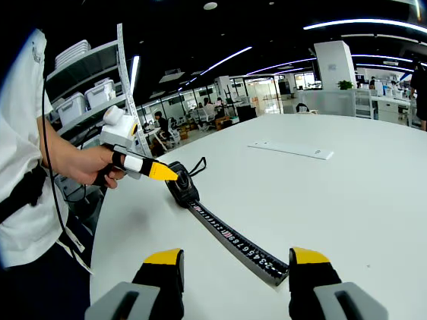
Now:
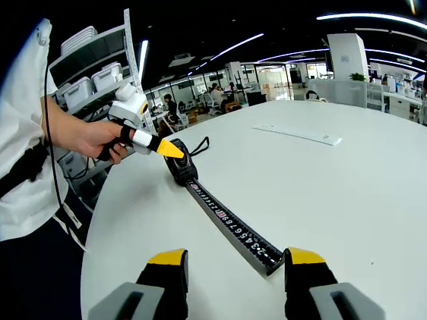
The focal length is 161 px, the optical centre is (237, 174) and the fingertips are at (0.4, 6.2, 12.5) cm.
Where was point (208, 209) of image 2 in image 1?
[214, 230]
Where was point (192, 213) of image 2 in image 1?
[198, 234]
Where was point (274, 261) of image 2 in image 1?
[281, 273]
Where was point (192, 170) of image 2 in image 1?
[193, 193]
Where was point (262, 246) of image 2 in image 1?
[269, 261]
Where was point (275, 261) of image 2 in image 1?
[282, 273]
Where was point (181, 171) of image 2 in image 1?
[183, 194]
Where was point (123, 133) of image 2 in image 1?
[115, 159]
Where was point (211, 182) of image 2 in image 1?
[213, 202]
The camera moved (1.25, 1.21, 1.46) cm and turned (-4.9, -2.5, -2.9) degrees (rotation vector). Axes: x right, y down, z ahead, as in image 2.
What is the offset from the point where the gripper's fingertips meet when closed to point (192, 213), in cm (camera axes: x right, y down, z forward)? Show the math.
Match in image 1: (198, 234)
Lens distortion: too large to triangulate
Depth by eye ≈ 23.2 cm
Right of the camera ≈ -6.9 cm
Down from the camera ≈ 5.9 cm
From the fingertips = (right, down, depth) − fingertips = (-6.9, 5.9, 23.2) − (0.4, 6.2, 12.5) = (-7.3, -0.3, 10.7) cm
Between the fingers? no
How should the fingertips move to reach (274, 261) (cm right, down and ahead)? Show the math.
Match in image 1: (281, 273)
Lens distortion: too large to triangulate
Depth by eye ≈ 13.1 cm
Right of the camera ≈ 3.4 cm
Down from the camera ≈ 8.2 cm
From the fingertips = (right, down, depth) − fingertips = (3.4, 8.2, 13.1) − (0.4, 6.2, 12.5) = (3.0, 2.0, 0.6) cm
Between the fingers? no
